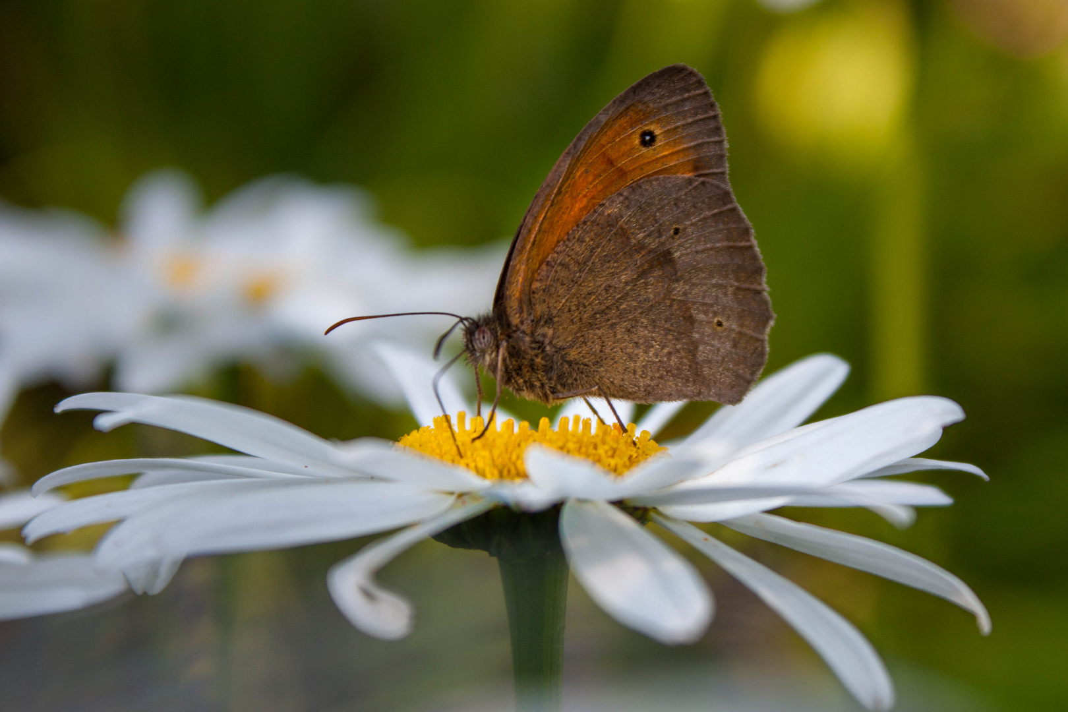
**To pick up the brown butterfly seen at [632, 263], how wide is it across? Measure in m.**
0.020

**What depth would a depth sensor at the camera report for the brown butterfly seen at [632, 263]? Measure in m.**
0.093

